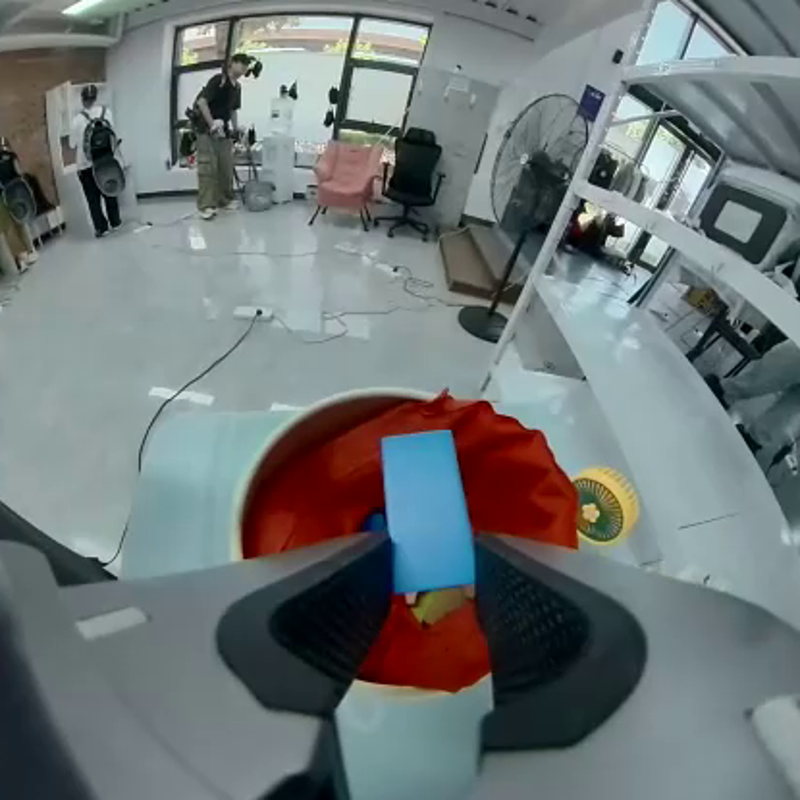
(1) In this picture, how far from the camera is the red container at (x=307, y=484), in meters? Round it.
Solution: Approximately 0.17 meters.
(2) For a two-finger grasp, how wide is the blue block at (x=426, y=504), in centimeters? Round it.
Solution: I'd estimate 3 centimeters.
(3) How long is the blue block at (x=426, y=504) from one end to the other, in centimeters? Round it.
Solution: around 6 centimeters
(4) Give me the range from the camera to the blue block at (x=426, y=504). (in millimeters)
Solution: Looks like 112 millimeters.
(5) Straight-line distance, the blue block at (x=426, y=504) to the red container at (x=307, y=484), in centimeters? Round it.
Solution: Close to 10 centimeters.
